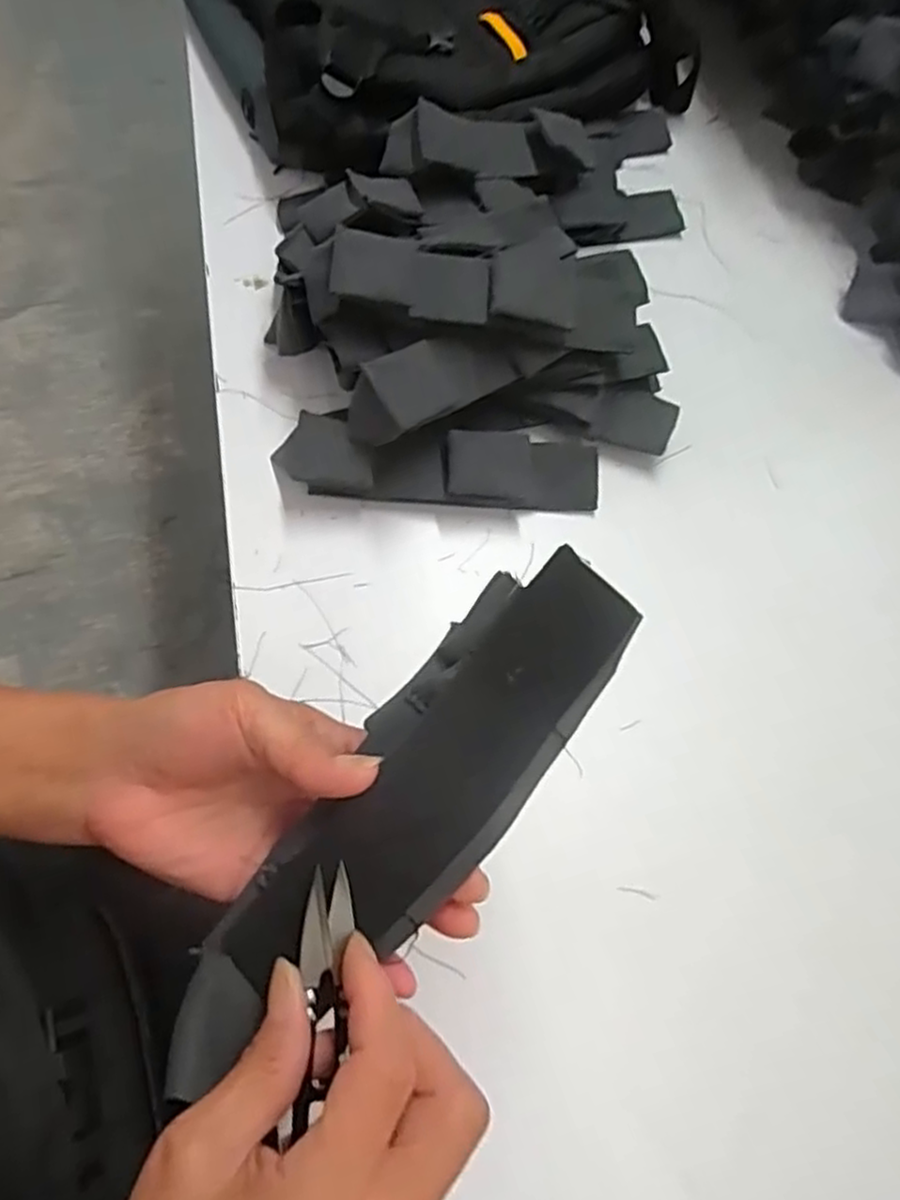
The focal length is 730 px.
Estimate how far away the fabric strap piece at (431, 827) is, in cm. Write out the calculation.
Edges: (589, 564), (179, 1110)
True size: about 22.8 cm
Size in pixels = sqrt((589 - 179)^2 + (1110 - 564)^2) = 683 px
Distance from the camera = focal length * true size / size in pixels = 730 * 22.8 / 683 = 24.4 cm
